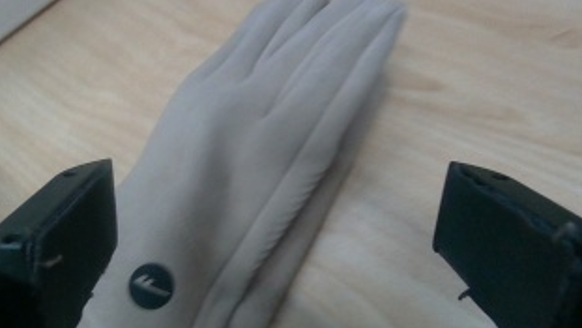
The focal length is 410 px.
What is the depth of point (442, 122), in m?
0.19
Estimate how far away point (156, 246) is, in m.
0.15
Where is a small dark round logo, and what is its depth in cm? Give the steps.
Location: (150, 285)
Edge pixels: (151, 263), (151, 308)
Size in the image = 308 - 263 = 45 px
Real size ≈ 1.5 cm
Depth = focal length × real size / size in the image = 410 × 1.5 / 45 = 13.7 cm
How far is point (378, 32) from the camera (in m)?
0.18
